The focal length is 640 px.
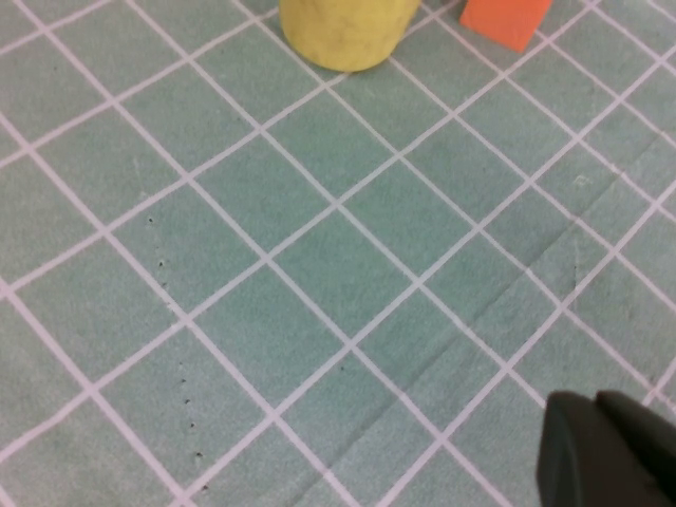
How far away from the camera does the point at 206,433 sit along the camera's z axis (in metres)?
0.23

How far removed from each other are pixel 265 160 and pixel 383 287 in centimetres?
7.6

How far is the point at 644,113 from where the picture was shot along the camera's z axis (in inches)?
13.11

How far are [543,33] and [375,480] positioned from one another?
25.3cm

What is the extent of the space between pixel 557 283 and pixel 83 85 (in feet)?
0.72

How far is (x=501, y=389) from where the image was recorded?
0.25 m

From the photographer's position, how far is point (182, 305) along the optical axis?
0.798 feet

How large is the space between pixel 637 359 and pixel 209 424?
17.6cm

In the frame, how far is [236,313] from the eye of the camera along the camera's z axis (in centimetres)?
24.6

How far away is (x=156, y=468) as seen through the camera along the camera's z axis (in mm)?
218

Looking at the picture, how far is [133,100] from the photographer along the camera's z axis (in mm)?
278

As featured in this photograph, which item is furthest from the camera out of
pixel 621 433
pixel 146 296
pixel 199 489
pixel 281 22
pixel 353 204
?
pixel 281 22

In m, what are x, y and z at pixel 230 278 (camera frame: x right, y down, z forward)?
(-0.039, 0.007, 0.252)

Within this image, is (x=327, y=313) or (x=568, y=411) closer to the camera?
(x=568, y=411)

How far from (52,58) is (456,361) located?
0.705 feet

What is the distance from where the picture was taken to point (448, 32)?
1.091 ft

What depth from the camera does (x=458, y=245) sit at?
276 millimetres

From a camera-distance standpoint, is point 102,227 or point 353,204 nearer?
point 102,227

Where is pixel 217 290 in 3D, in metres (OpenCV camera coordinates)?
(-0.044, 0.011, 0.248)

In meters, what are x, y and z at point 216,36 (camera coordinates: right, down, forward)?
(-0.054, -0.106, 0.302)

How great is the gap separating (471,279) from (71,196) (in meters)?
0.17

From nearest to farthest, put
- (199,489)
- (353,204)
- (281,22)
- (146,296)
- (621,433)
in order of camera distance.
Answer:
(621,433) < (199,489) < (146,296) < (353,204) < (281,22)

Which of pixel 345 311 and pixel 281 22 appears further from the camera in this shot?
pixel 281 22
